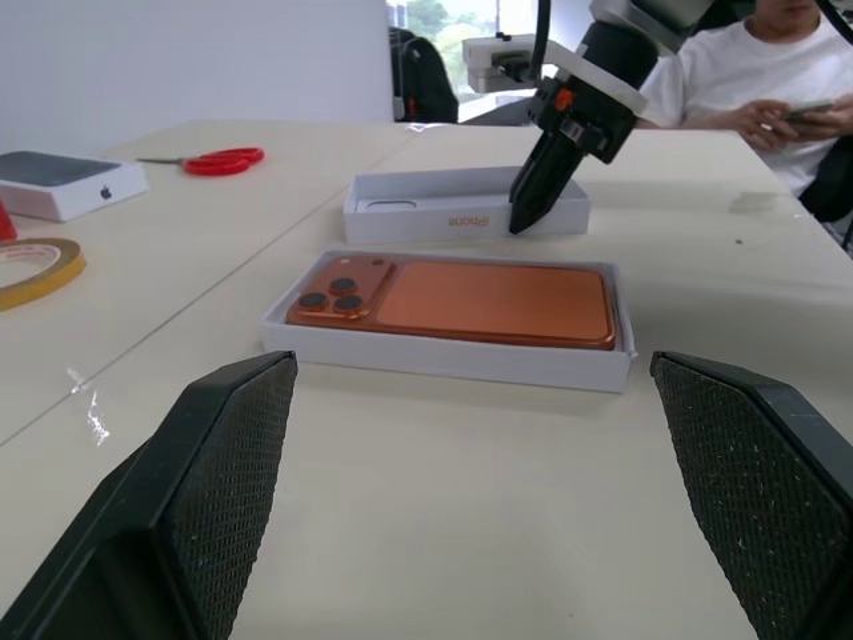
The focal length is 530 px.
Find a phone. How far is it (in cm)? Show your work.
Location: (389, 303)
Edge pixels: (303, 290), (612, 310)
Apparent span = sqrt((612 - 303)^2 + (310 - 290)^2) = 310 px
Actual span: about 15.6 cm
Distance from the camera = focal length * actual span / apparent span = 530 * 15.6 / 310 = 26.7 cm
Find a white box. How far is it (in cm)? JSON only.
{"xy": [588, 370], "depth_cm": 22.8}
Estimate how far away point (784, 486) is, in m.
0.066
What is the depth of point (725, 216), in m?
0.408
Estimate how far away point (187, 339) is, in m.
0.281
